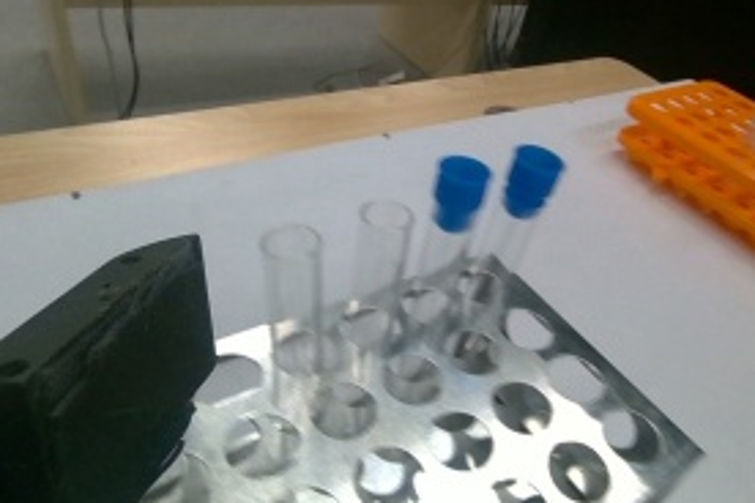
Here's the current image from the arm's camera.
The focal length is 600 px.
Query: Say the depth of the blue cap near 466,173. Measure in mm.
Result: 172 millimeters
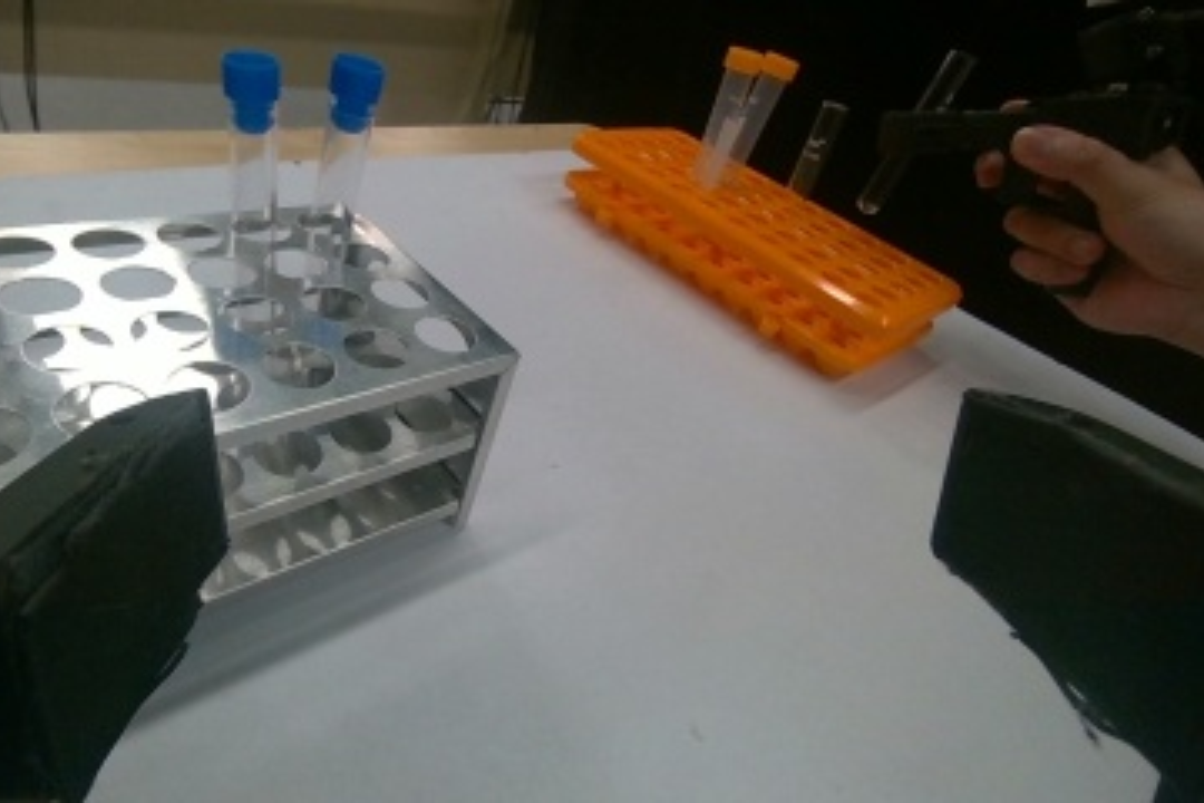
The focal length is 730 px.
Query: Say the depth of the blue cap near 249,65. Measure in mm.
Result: 203 millimeters
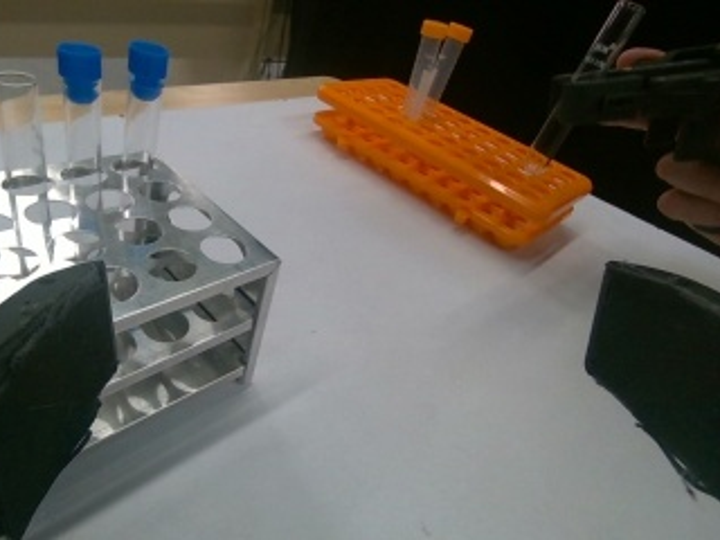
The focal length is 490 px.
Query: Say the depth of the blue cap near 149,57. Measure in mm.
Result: 193 millimeters
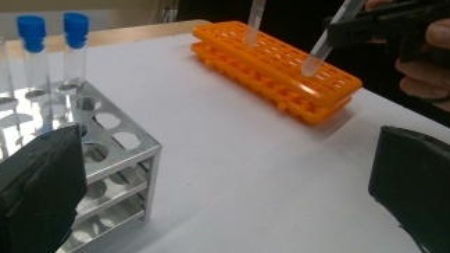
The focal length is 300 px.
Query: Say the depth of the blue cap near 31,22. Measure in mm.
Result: 181 millimeters
